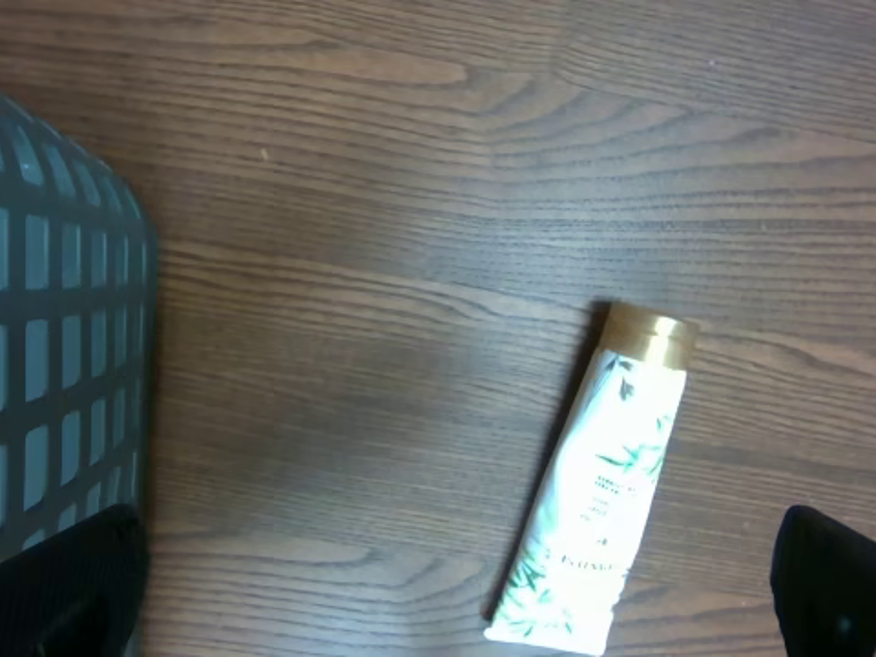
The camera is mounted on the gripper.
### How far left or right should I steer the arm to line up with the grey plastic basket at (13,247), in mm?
The left/right displacement of the grey plastic basket at (13,247) relative to the tool tip is 133 millimetres to the left.

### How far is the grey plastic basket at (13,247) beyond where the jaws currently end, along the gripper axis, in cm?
Moving straight along its axis, the tool tip reaches the level of the grey plastic basket at (13,247) after 10.0 centimetres.

